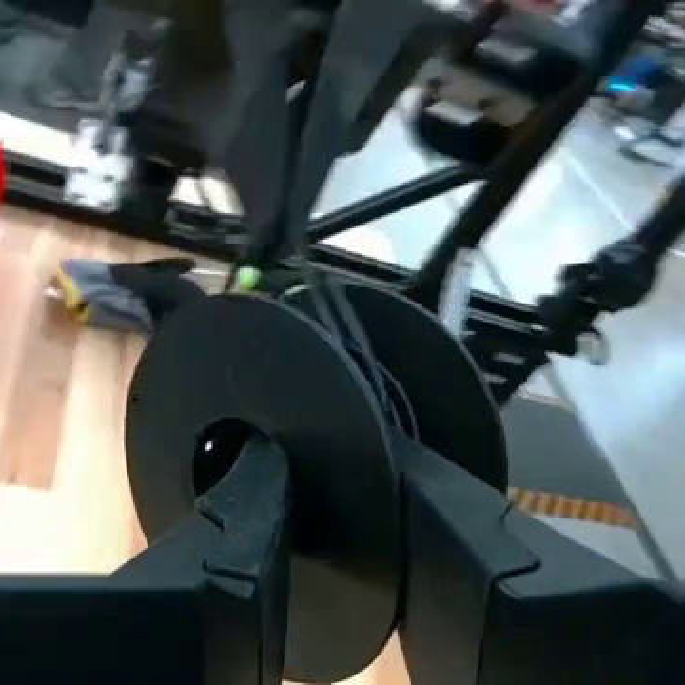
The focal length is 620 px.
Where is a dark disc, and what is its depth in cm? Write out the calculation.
Location: (419, 351)
Endpoints: (406, 394), (471, 358)
Span in the image = √((471 − 406)² + (394 − 358)²) = 74 px
Actual span ≈ 1.5 cm
Depth = focal length × actual span / span in the image = 620 × 1.5 / 74 = 12.6 cm
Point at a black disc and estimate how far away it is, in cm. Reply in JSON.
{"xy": [242, 364], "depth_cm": 10.4}
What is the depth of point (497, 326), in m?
0.832
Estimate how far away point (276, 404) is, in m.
0.099
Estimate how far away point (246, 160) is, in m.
0.158
